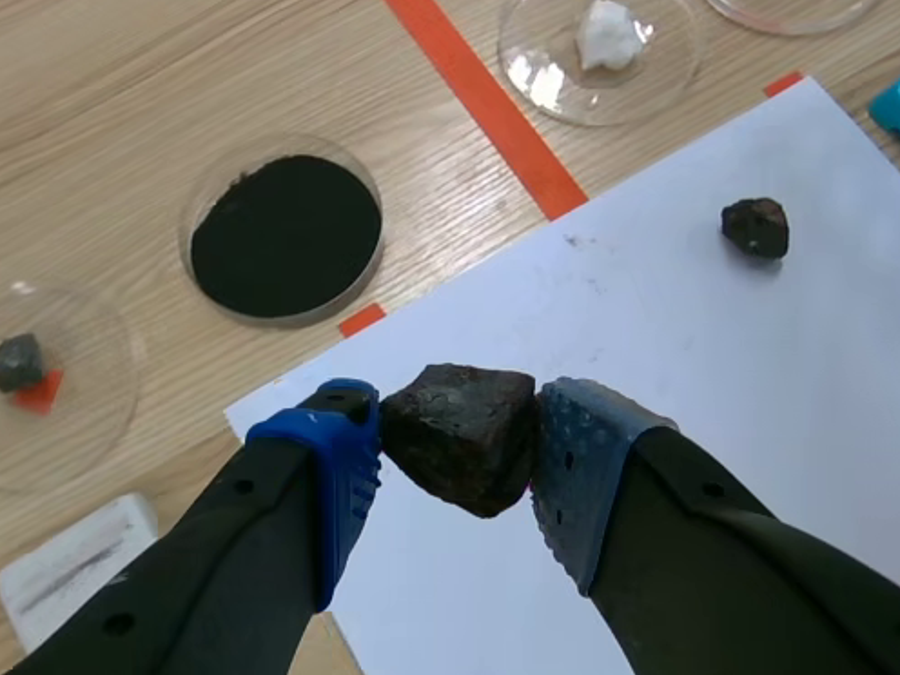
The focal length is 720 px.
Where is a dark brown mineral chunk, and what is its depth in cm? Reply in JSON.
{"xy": [461, 430], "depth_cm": 13.3}
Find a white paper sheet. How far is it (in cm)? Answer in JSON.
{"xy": [717, 363], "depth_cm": 28.4}
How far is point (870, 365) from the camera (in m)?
0.280
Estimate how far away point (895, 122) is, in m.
0.300
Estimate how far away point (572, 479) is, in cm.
13.1
